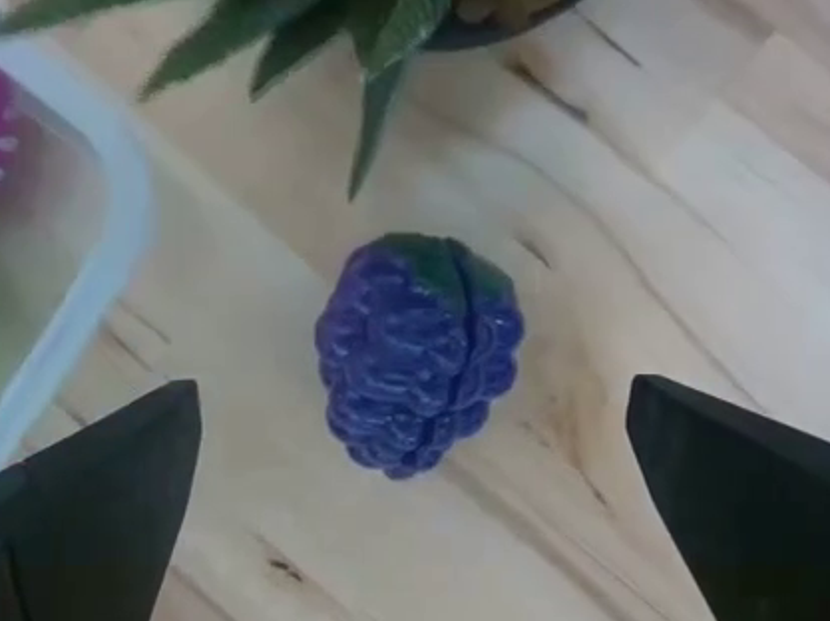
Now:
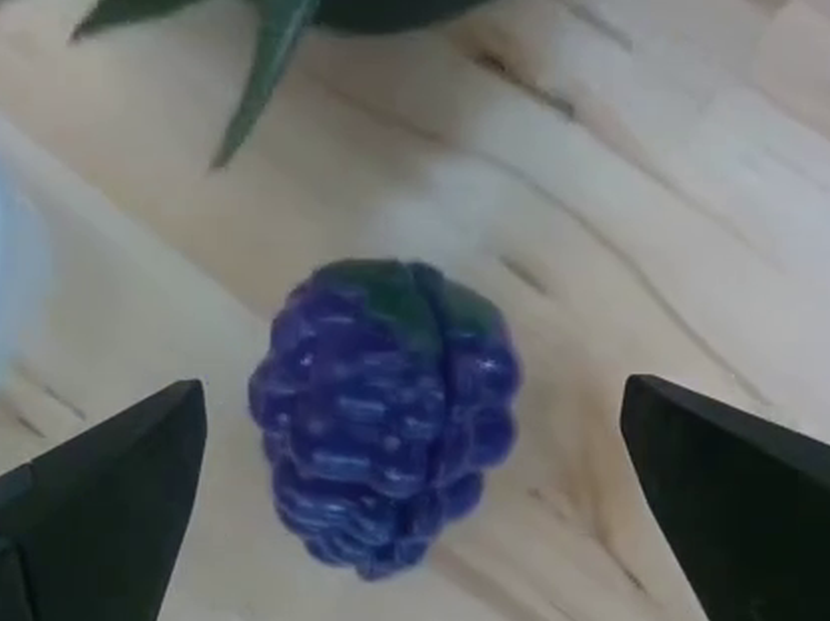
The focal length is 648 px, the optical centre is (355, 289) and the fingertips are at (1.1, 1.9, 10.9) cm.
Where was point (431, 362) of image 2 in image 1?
[458, 318]
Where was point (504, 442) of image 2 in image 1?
[507, 381]
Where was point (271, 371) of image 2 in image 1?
[335, 315]
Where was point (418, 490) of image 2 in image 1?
[441, 411]
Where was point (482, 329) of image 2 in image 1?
[498, 295]
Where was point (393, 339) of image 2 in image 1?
[431, 298]
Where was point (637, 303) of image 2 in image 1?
[624, 280]
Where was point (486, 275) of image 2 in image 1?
[503, 249]
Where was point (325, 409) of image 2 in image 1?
[376, 347]
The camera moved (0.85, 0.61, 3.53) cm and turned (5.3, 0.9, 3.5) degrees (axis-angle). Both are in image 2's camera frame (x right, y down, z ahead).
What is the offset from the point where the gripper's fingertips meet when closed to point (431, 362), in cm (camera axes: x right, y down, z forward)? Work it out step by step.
Match in image 1: (458, 318)
Lens distortion: small
Corrected for the turn = (458, 318) rotated by (-5.3, -0.9, -3.5) degrees = (452, 372)
Disparity in x = 452 - 431 = 21 px
Pixels from centre = 452 - 355 = 97 px
Depth = (focal length * move right - pixels from centre * move ahead) / disparity = (648 * 0.85 - 97 * 3.53) / 21 = (550.8 - 342.41) / 21 = 208.39 / 21 = 9.9 cm
Right of the camera = (x - centre x) * depth / focal length = (431 - 355) * 9.9 / 648 = 1.2 cm
Down from the camera = (y - centre y) * depth / focal length = (362 - 289) * 9.9 / 648 = 1.1 cm
From the fingertips = (right, down, depth) - fingertips = (1.2, 1.1, 9.9) - (1.1, 1.9, 10.9) = (0.1, -0.8, -1.0) cm
Would closing now pinch that exact spot? maybe
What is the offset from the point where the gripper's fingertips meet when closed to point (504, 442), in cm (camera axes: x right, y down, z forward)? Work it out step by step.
Match in image 1: (507, 381)
Lens distortion: small
Corrected for the turn = (507, 381) rotated by (-5.3, -0.9, -3.5) degrees = (506, 433)
Disparity in y = 433 - 442 = -9 px, too small to triangulate
Depth: about 11.3 cm
Right of the camera = (x - centre x) * depth / focal length = (504 - 355) * 11.3 / 648 = 2.6 cm
Down from the camera = (y - centre y) * depth / focal length = (442 - 289) * 11.3 / 648 = 2.7 cm
From the fingertips = (right, down, depth) - fingertips = (2.6, 2.7, 11.3) - (1.1, 1.9, 10.9) = (1.5, 0.8, 0.4) cm
Would closing now pinch that exact spot? yes
